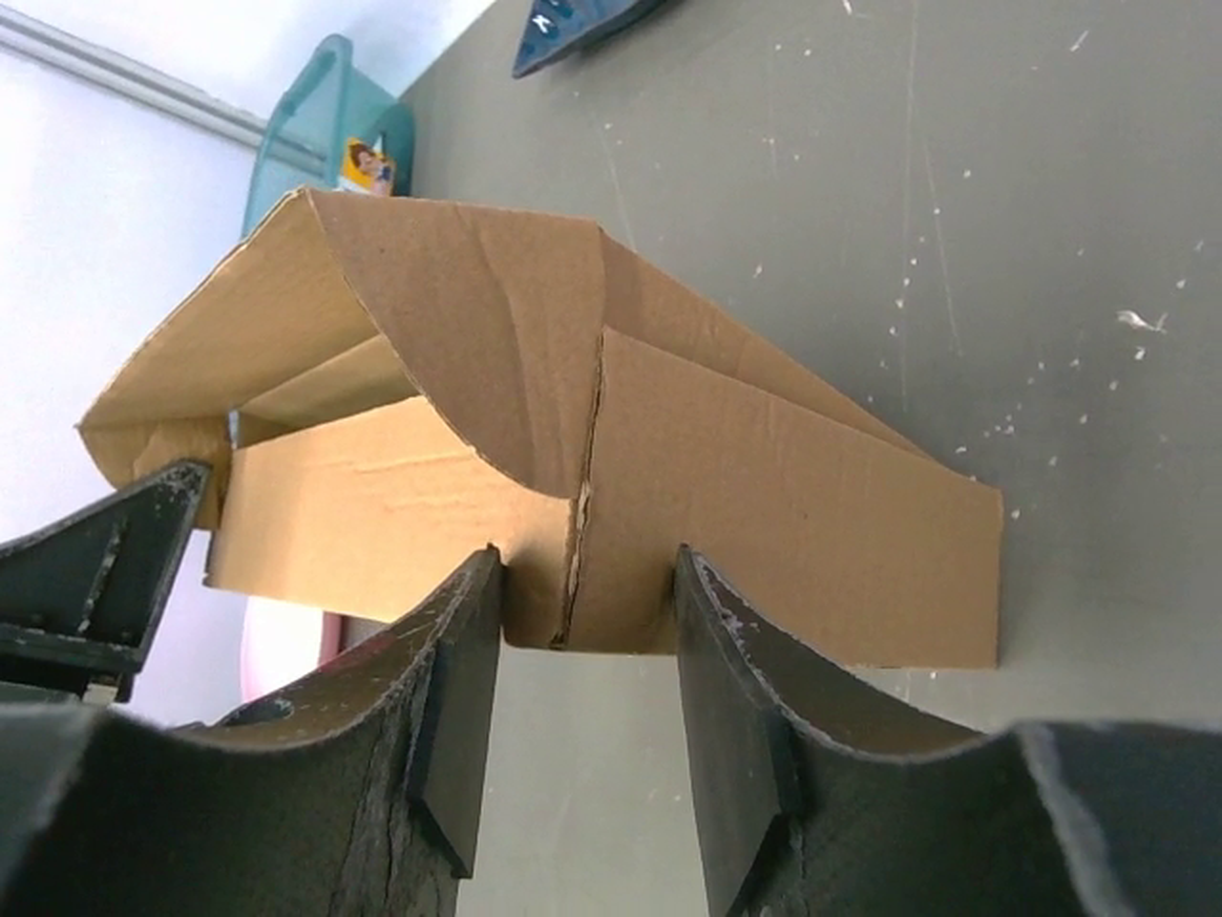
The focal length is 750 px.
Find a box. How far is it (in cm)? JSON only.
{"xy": [451, 377], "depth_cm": 12.9}
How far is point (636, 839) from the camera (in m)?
0.35
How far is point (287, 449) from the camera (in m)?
0.27
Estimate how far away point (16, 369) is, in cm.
69.4
